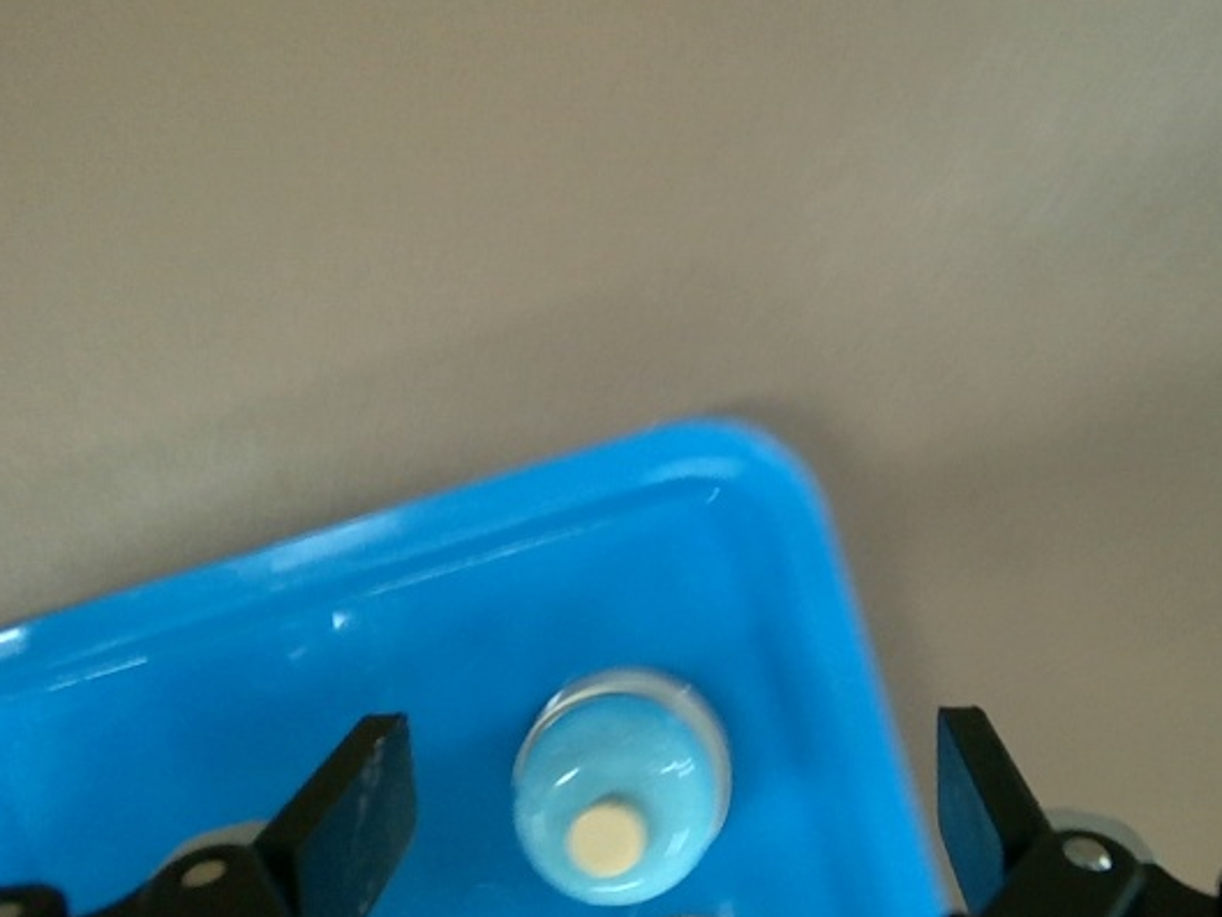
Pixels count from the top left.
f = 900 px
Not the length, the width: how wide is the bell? 6.3 centimeters
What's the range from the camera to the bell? 24.5 centimeters
